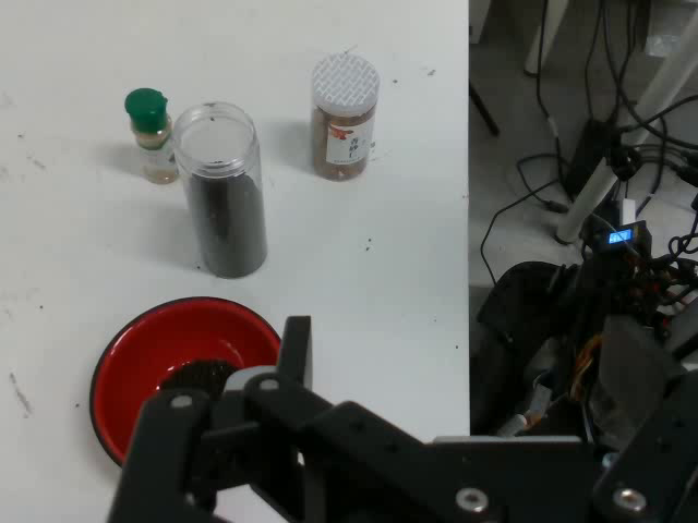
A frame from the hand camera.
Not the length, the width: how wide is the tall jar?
Just about 0.060 m.

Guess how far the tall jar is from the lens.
Around 0.511 m.

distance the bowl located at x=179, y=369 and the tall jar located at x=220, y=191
It's about 0.172 m.

